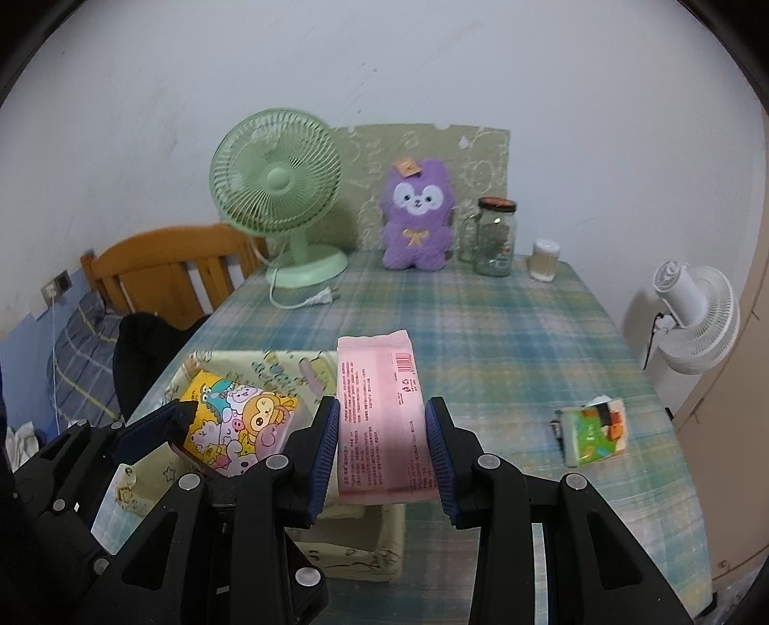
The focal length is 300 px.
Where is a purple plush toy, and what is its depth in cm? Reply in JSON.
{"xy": [418, 217], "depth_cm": 50.3}
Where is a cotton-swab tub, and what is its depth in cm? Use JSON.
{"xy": [544, 260], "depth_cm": 48.7}
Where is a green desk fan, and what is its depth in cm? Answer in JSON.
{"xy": [279, 193], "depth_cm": 39.0}
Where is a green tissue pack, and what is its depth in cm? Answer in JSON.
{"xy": [594, 435], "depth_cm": 20.9}
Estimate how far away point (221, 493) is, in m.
0.066
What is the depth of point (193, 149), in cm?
52.2
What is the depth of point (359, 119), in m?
0.482
